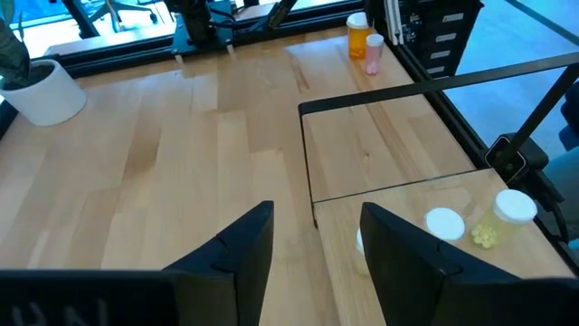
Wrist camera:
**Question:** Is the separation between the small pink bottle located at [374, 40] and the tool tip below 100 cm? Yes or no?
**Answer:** yes

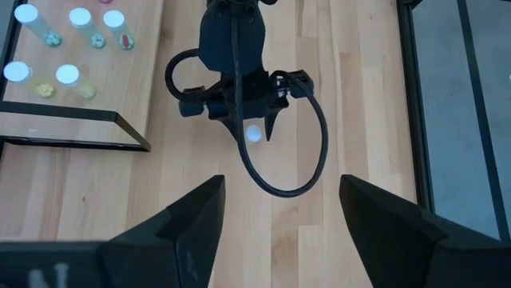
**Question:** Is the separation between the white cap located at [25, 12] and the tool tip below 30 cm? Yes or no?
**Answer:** no

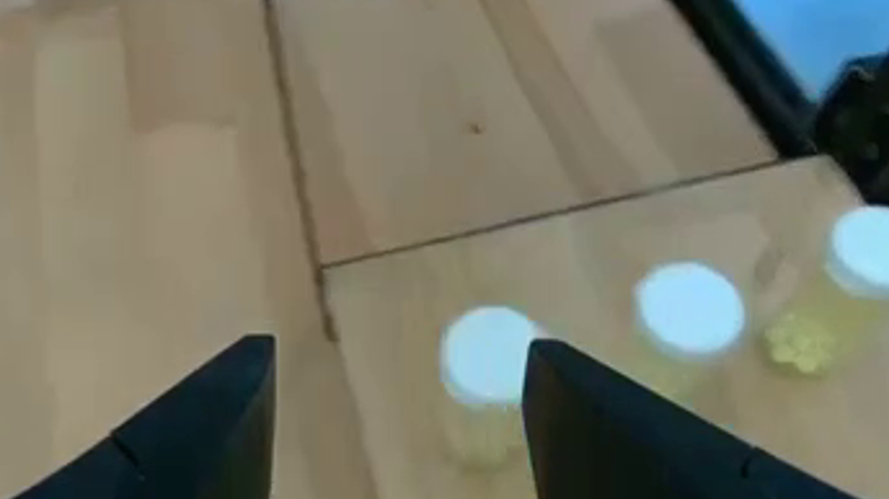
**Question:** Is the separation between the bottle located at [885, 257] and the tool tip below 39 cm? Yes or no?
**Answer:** yes

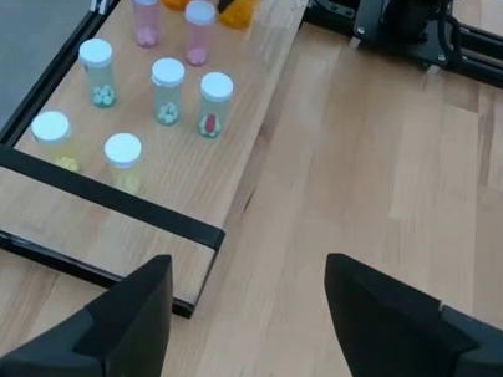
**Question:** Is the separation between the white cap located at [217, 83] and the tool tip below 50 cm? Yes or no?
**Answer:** yes

